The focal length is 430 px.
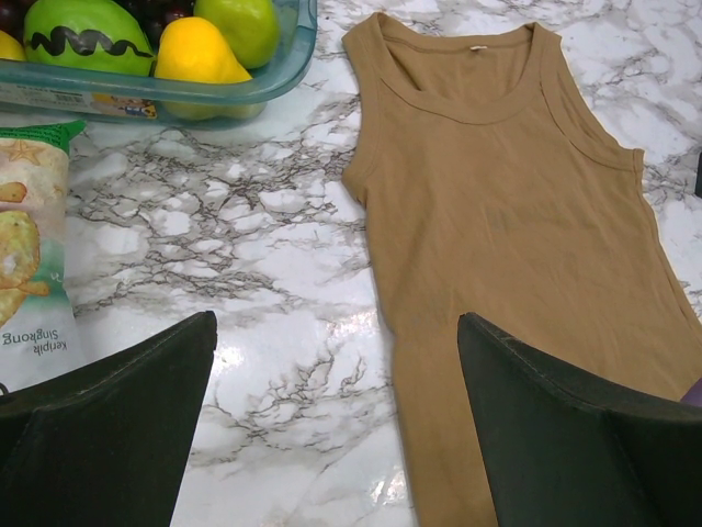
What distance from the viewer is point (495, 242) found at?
41.4 cm

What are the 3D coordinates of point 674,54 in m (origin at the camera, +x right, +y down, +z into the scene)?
(0.441, -0.295, 0.585)

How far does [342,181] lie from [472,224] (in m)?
0.130

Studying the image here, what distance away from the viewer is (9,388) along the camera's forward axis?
0.227 metres

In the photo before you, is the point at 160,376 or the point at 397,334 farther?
the point at 397,334

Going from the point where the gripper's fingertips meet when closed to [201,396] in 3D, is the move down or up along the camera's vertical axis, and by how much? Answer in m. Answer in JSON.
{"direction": "down", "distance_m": 0.022}

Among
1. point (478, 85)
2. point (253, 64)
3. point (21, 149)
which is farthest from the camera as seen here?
point (478, 85)

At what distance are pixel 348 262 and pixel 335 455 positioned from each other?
0.514ft

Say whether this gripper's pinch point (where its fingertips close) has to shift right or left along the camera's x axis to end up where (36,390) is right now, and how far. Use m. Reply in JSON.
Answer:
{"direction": "left", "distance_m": 0.056}

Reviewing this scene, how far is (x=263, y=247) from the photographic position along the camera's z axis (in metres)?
0.363

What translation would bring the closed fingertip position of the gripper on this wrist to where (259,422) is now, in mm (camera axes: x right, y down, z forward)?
(-65, 97, 175)

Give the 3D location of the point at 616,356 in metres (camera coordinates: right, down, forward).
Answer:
(0.256, 0.085, 0.415)

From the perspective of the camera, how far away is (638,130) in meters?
0.523

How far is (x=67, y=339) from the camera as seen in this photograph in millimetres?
259

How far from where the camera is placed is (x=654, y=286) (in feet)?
1.483

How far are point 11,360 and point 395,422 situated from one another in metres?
0.260

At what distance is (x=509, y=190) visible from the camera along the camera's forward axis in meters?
0.438

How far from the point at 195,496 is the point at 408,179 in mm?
313

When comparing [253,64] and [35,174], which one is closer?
[35,174]

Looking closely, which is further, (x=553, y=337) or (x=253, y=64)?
(x=553, y=337)

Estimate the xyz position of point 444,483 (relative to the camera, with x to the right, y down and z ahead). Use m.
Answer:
(0.072, 0.170, 0.337)

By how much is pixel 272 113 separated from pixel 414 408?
293 millimetres

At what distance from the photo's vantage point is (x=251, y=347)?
33.8 centimetres

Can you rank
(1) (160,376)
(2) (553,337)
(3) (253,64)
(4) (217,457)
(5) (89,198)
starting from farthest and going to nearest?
1. (2) (553,337)
2. (3) (253,64)
3. (5) (89,198)
4. (4) (217,457)
5. (1) (160,376)

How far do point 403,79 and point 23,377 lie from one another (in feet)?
1.320

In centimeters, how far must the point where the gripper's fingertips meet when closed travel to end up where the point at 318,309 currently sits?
21.3

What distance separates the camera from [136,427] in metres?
0.096
